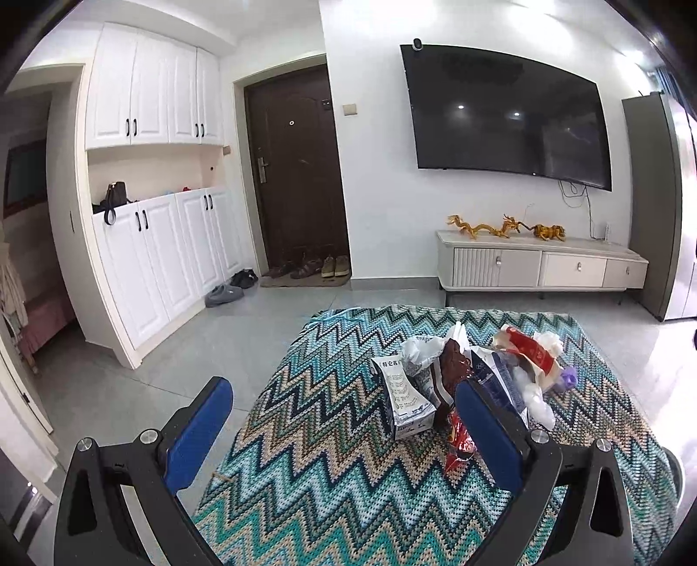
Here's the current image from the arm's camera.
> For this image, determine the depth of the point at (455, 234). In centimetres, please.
The camera is 145.9 centimetres from the point at (455, 234).
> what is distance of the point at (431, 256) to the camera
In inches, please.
65.9 inches, roughly.
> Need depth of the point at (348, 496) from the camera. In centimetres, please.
Estimated at 22.2 centimetres.
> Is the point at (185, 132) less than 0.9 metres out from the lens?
no
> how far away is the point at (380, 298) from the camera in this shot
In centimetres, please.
The camera is 174.2 centimetres from the point at (380, 298).
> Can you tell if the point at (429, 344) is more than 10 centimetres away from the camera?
yes
